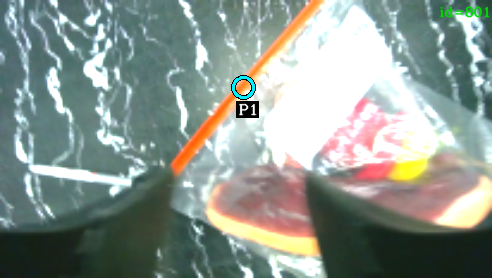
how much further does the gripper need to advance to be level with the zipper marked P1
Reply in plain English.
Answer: The approach depth from the fingertips to the zipper marked P1 is about 15.4cm.
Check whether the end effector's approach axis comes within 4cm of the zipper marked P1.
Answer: No
